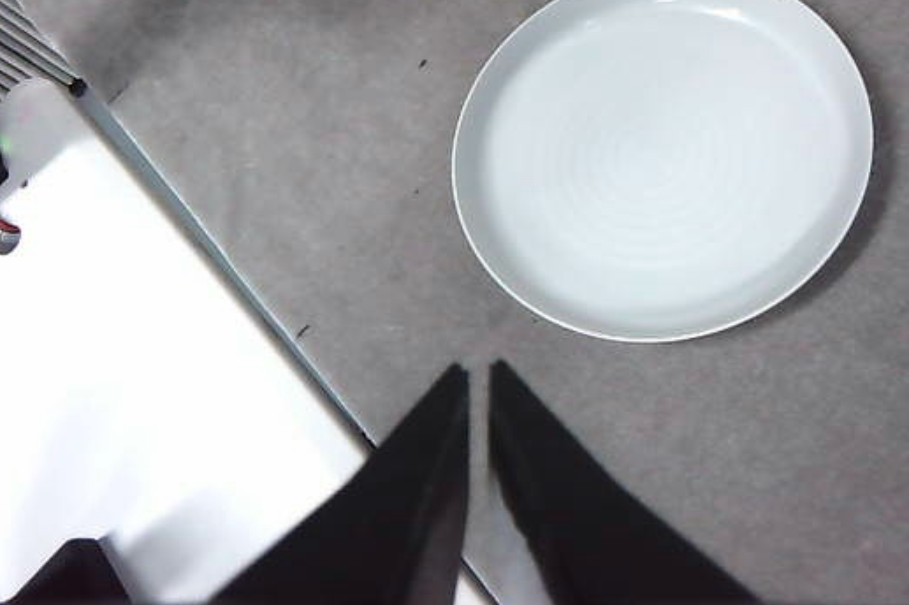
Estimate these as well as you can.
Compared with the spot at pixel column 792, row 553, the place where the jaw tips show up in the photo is higher.
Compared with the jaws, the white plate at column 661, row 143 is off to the right.
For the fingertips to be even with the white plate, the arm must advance 25.0 cm.
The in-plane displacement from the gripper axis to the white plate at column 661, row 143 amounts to 8.7 cm to the right and 3.8 cm down.
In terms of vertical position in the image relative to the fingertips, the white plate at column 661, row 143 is further up.
